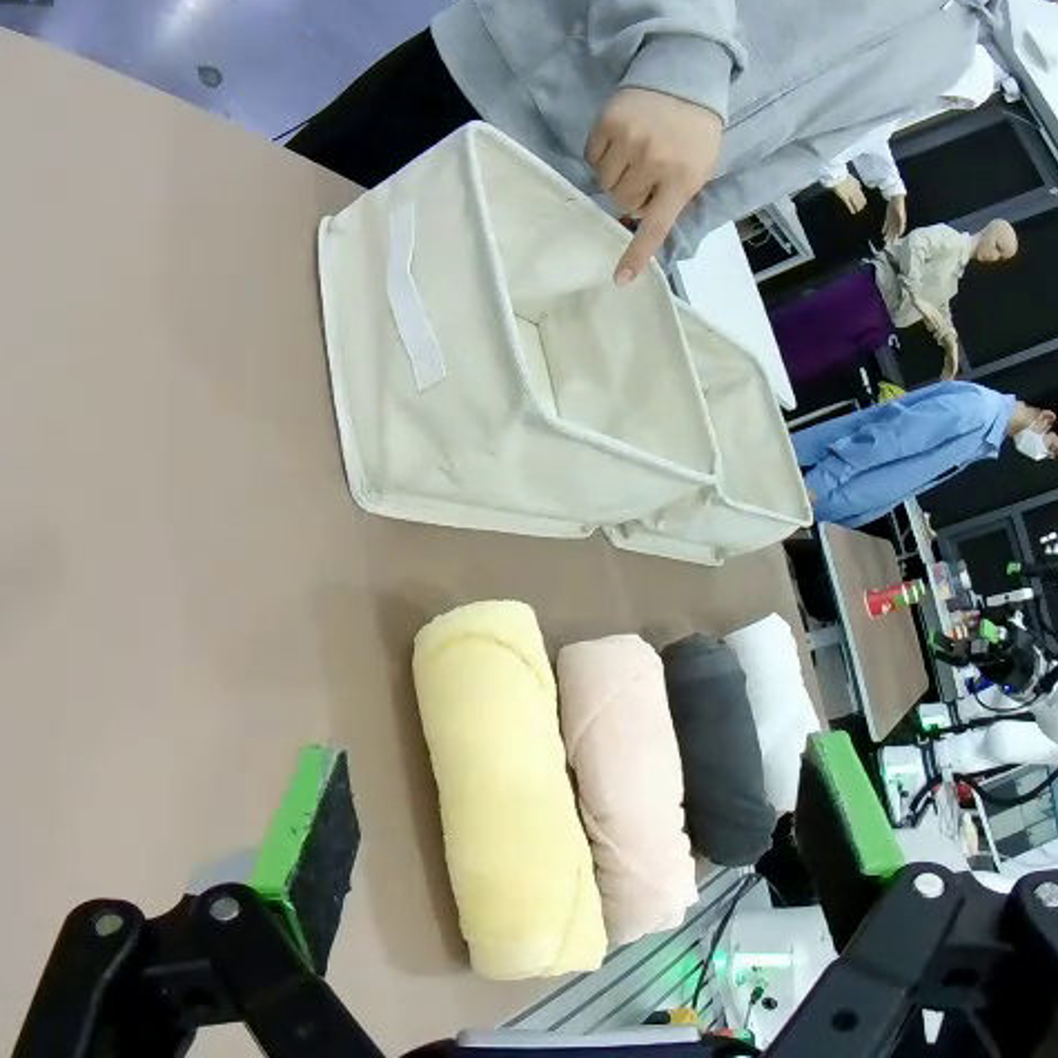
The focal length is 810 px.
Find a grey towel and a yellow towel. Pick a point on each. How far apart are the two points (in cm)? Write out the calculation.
Grey towel: at (727, 807), depth ~ 66.6 cm
Yellow towel: at (517, 851), depth ~ 40.6 cm
Difference across the image ~ 17.9 cm
Depth difference = 66.6 - 40.6 = 26.0 cm
Total distance = sqrt(difference across the image**2 + depth difference**2) = sqrt(17.9**2 + 26.0**2) = 31.6 cm
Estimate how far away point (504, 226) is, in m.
0.58
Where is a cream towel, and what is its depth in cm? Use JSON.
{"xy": [622, 751], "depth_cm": 54.3}
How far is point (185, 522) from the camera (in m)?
0.36
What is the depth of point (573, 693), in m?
0.56
